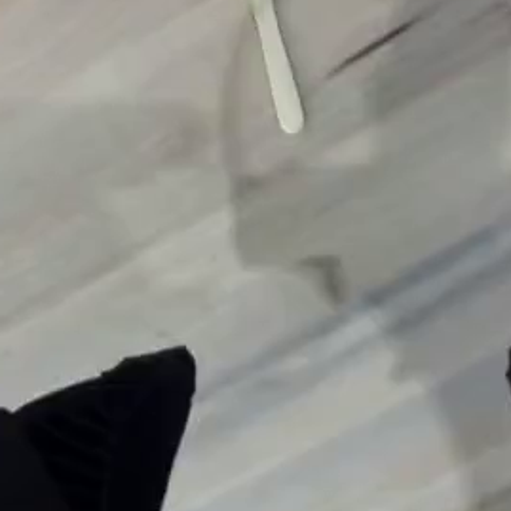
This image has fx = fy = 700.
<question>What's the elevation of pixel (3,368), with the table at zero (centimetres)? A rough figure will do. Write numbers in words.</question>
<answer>Zero centimetres</answer>
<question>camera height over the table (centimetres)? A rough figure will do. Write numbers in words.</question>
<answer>Thirty-eight centimetres</answer>
